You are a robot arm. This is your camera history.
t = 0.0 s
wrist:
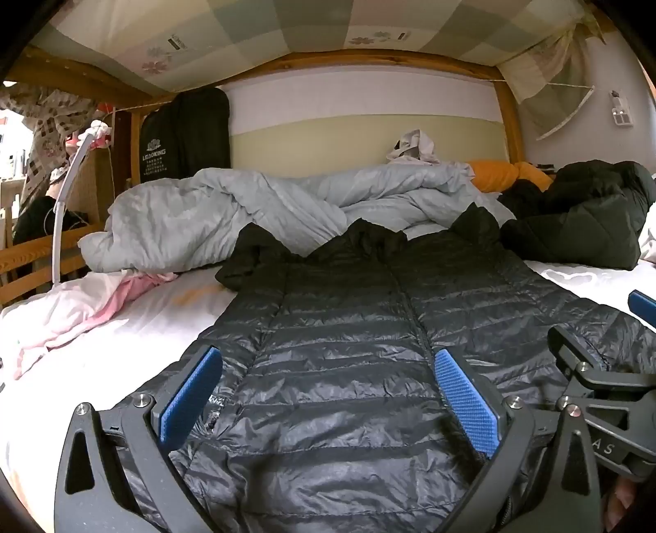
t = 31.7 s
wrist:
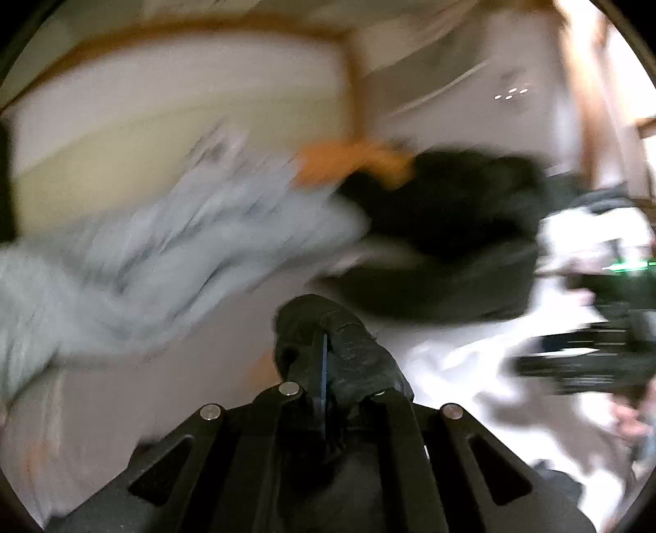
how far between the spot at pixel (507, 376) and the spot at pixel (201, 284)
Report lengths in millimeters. 586 millimetres
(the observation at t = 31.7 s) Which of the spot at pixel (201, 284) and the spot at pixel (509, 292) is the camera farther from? the spot at pixel (201, 284)
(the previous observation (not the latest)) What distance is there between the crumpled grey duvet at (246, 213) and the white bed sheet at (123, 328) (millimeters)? 486 millimetres
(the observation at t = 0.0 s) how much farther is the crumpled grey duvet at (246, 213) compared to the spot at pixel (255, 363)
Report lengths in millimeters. 479 millimetres
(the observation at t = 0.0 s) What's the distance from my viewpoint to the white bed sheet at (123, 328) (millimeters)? 349 millimetres
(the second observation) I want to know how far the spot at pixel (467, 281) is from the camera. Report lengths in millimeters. 310 millimetres
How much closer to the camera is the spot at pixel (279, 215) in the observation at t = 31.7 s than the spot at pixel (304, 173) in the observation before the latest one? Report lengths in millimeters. 467 millimetres
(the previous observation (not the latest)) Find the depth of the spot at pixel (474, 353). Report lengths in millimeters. 213 millimetres
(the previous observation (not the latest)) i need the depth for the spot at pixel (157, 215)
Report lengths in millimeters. 620 millimetres
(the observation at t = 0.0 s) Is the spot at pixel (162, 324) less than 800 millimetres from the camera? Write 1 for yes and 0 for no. 1
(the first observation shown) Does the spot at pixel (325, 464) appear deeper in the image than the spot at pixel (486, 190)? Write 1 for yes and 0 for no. 0
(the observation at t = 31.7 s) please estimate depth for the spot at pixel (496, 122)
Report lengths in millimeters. 619 millimetres
